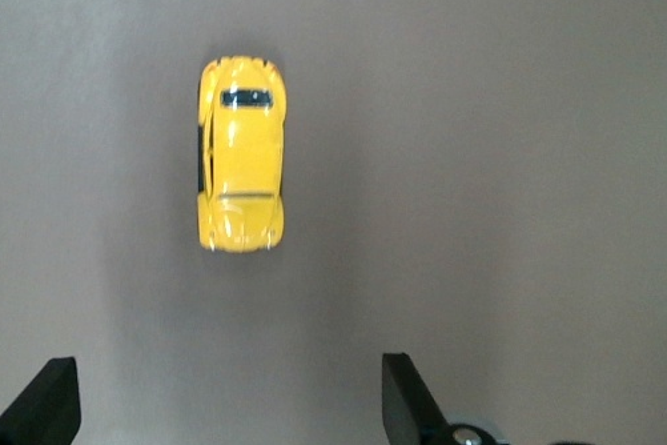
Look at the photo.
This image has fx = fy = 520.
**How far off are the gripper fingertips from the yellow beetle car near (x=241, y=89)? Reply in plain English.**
From the fingertips, the distance to the yellow beetle car near (x=241, y=89) comes to 5.5in.

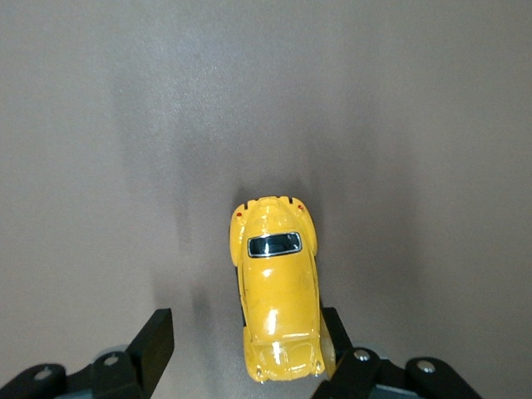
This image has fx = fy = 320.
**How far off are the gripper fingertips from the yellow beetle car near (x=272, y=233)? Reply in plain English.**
From the fingertips, the distance to the yellow beetle car near (x=272, y=233) comes to 1.8in.

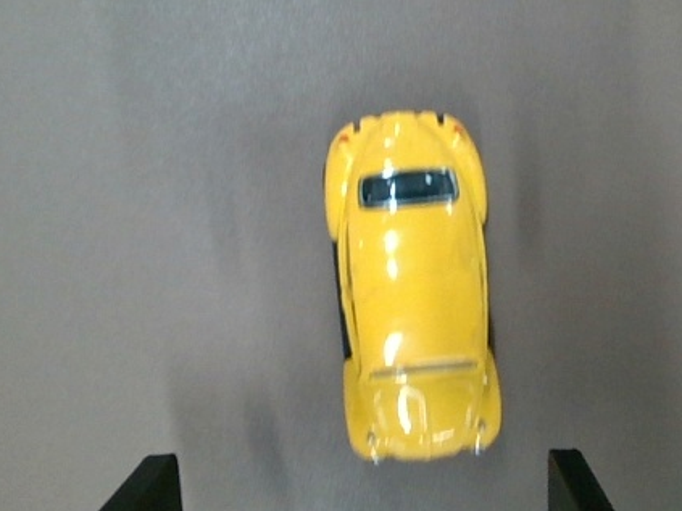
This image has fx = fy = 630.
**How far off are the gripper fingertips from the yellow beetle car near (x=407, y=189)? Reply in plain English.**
From the fingertips, the distance to the yellow beetle car near (x=407, y=189) comes to 2.8in.

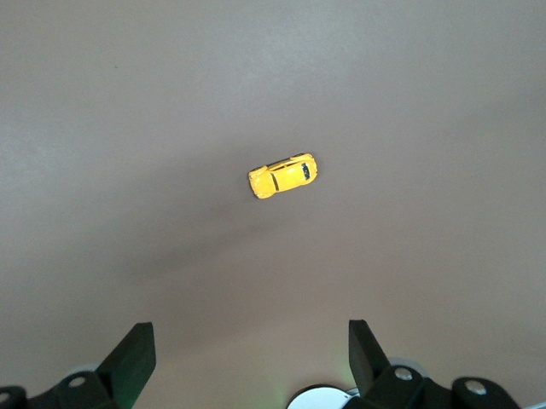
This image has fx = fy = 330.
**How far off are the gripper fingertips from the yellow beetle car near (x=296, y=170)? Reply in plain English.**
From the fingertips, the distance to the yellow beetle car near (x=296, y=170) comes to 13.9in.

